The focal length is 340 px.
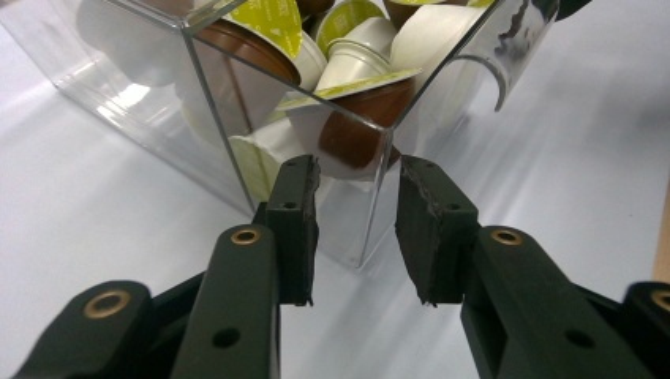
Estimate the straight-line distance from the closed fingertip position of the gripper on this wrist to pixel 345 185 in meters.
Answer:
0.012

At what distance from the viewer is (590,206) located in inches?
7.38

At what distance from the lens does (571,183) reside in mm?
196

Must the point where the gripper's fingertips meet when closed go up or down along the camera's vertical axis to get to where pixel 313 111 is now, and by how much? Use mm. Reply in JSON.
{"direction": "up", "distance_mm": 27}

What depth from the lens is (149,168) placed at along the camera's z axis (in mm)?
204

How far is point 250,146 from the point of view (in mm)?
120

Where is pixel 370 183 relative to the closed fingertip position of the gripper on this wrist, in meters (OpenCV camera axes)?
(0.000, -0.008, -0.014)

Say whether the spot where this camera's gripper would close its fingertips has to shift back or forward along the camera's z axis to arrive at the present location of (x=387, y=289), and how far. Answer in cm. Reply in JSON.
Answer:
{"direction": "forward", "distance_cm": 5.1}

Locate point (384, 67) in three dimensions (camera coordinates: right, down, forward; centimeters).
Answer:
(2.3, -5.4, 15.2)

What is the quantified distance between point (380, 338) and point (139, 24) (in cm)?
15.0

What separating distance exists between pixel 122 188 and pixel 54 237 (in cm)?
4.0

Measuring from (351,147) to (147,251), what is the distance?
0.449 feet

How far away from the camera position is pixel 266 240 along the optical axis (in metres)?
0.071

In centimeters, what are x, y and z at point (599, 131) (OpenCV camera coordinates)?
(17.2, -3.7, 21.9)

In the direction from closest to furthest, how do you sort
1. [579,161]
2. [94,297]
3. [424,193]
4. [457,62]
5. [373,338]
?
[94,297] < [424,193] < [457,62] < [373,338] < [579,161]

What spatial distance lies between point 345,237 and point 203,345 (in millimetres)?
99

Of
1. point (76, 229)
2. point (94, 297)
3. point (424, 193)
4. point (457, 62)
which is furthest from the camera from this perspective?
point (76, 229)

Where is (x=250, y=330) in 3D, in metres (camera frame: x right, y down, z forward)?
(-0.012, 0.021, 0.050)

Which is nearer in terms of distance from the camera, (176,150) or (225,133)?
(225,133)

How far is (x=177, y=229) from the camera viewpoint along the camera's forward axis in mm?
181

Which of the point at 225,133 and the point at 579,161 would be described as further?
the point at 579,161

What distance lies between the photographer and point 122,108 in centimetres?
18.4

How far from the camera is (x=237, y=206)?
0.185 meters

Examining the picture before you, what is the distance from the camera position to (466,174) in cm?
19.9

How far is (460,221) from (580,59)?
10.66 inches

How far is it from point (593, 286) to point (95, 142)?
0.953ft

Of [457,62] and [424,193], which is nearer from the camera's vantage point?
[424,193]
